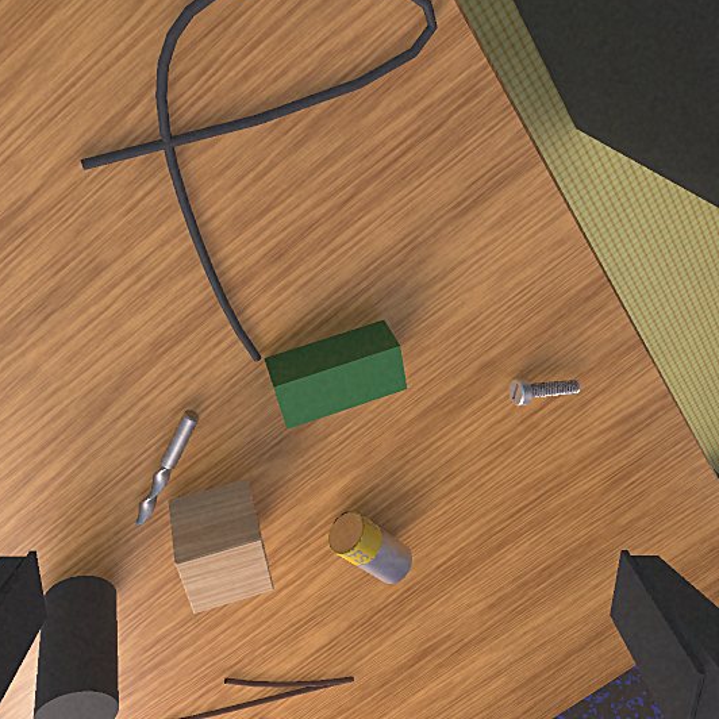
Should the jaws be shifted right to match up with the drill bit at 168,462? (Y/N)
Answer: N
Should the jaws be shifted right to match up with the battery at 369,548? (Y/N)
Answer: Y
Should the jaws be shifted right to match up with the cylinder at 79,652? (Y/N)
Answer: N
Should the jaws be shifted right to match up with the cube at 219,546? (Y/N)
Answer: N
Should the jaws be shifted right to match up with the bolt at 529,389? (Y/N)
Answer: Y
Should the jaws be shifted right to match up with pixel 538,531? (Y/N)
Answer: Y
